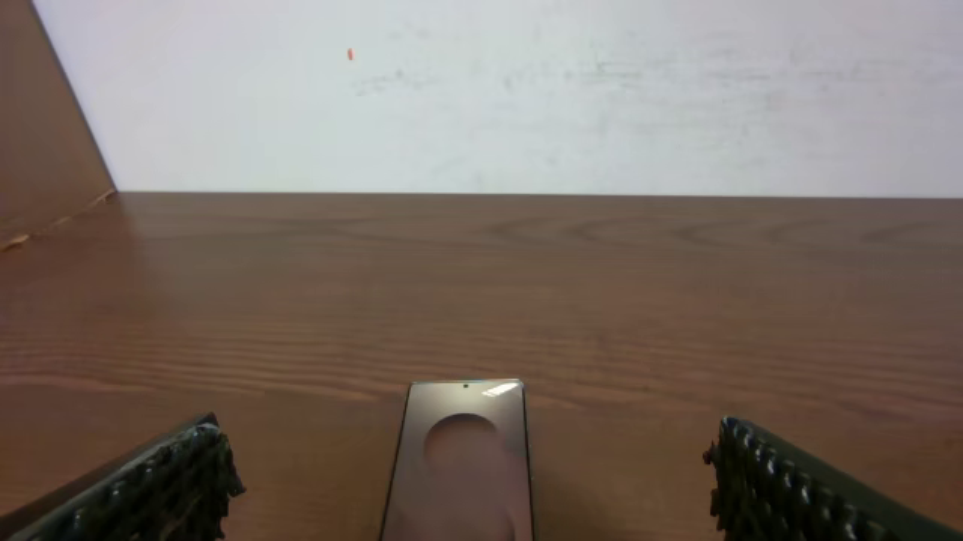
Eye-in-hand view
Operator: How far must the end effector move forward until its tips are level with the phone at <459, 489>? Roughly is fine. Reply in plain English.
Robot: Moving straight along its axis, the tool tip reaches the level of the phone at <459, 489> after 12 centimeters.
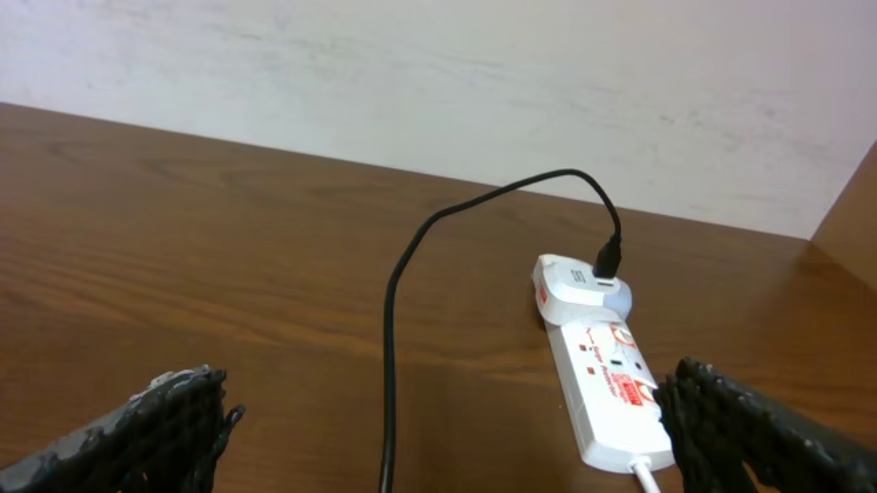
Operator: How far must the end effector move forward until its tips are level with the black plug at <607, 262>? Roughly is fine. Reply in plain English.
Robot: Moving straight along its axis, the tool tip reaches the level of the black plug at <607, 262> after 24 centimeters.
